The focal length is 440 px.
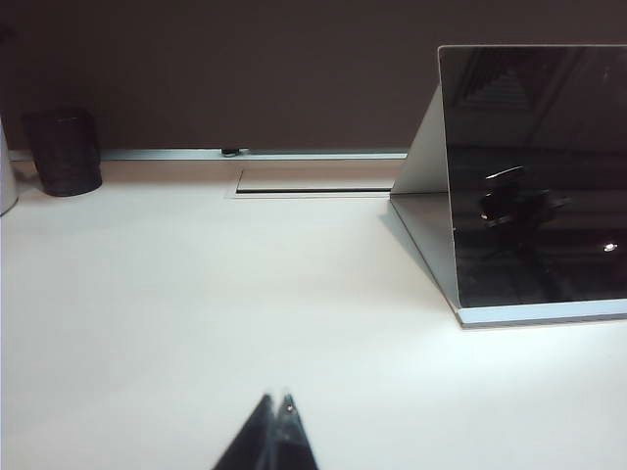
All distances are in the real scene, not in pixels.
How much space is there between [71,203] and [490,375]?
50.7 centimetres

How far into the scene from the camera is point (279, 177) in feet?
2.079

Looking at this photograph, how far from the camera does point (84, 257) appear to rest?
0.441 meters

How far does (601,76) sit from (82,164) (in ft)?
1.892

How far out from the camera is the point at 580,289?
14.99 inches

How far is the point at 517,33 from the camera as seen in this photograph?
0.618 m

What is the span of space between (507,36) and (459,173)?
1.164ft

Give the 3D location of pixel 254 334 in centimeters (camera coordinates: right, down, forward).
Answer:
(-5.2, 7.6, 34.5)

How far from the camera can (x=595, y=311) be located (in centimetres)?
36.7

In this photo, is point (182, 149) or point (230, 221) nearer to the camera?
point (230, 221)

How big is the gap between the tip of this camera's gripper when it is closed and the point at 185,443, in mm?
199

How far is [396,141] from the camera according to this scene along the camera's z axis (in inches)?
27.36

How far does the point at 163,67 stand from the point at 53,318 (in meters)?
0.393

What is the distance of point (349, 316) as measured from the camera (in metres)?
0.364

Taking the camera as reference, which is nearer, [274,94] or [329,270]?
[329,270]

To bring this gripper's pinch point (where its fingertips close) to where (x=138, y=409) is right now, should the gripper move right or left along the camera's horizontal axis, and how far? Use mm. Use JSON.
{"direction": "left", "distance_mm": 106}

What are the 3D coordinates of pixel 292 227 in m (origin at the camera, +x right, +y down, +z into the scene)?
(-0.033, -0.010, 0.500)

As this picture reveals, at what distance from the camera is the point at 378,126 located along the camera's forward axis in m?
0.680

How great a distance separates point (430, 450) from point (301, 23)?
0.536 m

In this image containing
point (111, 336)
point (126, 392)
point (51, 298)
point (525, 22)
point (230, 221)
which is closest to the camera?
point (126, 392)

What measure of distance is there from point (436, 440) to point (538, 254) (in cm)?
19.9

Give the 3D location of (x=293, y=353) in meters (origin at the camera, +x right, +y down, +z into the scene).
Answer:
(-0.021, 0.086, 0.326)

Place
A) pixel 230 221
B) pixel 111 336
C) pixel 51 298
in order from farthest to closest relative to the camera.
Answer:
pixel 230 221 → pixel 51 298 → pixel 111 336

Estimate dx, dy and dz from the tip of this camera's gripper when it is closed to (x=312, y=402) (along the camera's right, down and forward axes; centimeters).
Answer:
(0.3, 7.0, 19.3)

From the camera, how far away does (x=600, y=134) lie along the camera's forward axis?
40.2 centimetres

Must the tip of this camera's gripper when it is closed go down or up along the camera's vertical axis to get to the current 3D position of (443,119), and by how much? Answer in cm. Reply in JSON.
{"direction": "up", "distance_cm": 13.8}

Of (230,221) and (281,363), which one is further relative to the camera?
(230,221)
